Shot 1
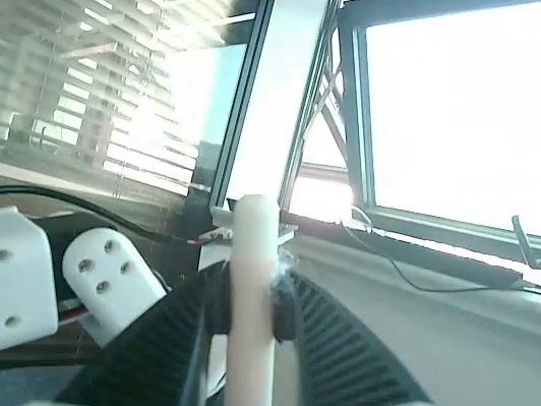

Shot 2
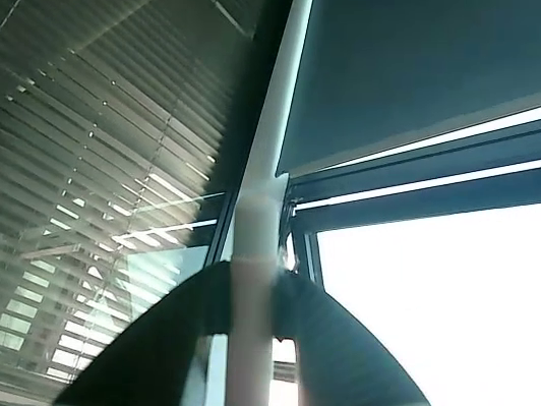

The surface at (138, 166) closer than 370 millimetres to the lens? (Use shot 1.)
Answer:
no
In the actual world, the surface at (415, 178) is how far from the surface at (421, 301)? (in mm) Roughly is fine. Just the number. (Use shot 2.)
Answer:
242
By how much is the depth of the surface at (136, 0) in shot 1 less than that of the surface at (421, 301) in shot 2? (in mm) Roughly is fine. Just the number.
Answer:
188
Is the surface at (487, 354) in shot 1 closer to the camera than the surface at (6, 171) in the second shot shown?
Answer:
yes
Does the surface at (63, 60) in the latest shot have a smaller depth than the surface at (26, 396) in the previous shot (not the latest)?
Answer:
no
